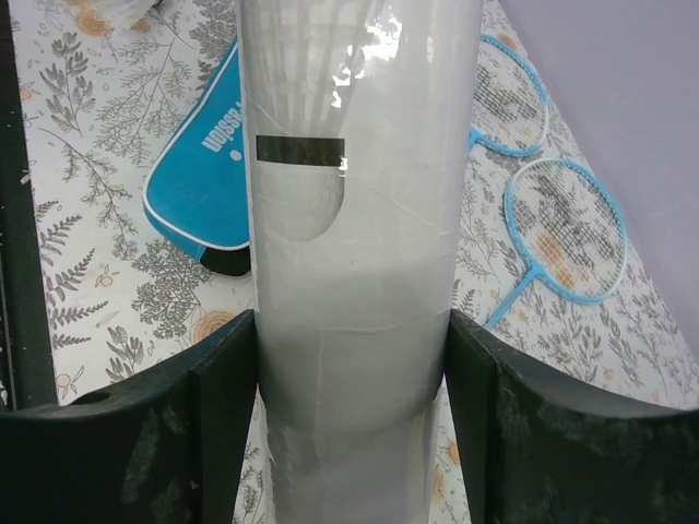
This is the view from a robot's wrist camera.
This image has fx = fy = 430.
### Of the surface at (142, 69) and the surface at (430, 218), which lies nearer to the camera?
the surface at (430, 218)

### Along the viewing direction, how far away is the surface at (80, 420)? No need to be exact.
0.05 metres

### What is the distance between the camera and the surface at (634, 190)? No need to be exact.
0.62 metres

